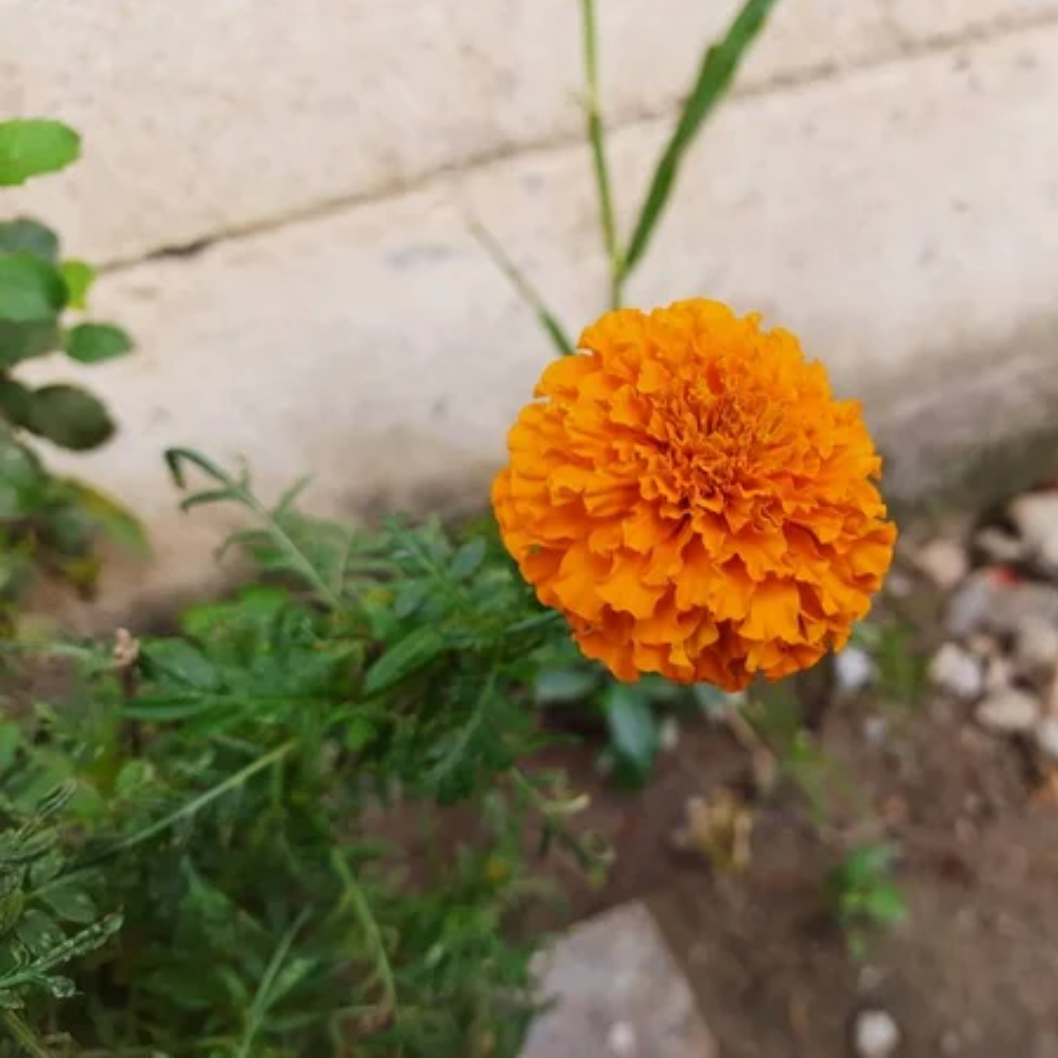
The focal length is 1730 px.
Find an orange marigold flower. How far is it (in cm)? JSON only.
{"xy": [696, 498], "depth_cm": 31.1}
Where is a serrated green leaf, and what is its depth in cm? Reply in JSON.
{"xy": [630, 729], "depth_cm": 48.3}
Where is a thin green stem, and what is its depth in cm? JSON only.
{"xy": [196, 802], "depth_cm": 35.0}
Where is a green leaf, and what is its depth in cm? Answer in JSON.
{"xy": [109, 514], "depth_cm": 46.1}
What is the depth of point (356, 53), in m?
0.416
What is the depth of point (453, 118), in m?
0.433
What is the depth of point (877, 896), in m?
0.497
